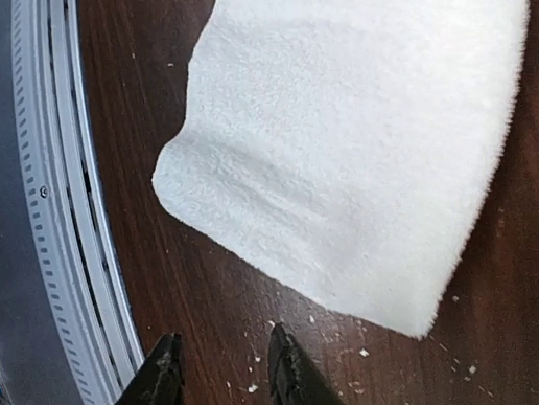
Prompt: If the towel at (362, 110) gets towed away from the middle of the image, which side goes last, right or left?
Response: left

Prompt: Would a gripper nudging the towel at (362, 110) straight to the image's vertical midline push it left or right?
Response: left

